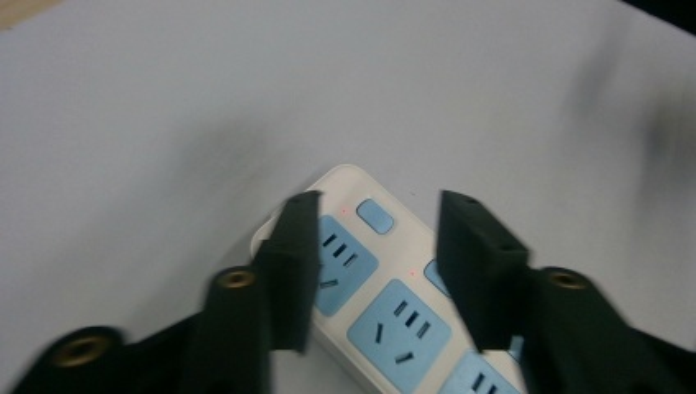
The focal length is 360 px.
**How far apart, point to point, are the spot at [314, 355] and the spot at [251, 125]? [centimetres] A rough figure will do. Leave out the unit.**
13

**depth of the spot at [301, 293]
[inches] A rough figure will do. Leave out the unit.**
3

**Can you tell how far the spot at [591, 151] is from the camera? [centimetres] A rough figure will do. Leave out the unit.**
26

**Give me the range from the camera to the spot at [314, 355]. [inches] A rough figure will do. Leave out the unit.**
6

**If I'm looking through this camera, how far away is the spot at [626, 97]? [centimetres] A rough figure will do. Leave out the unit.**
30

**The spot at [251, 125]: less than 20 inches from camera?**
Yes.

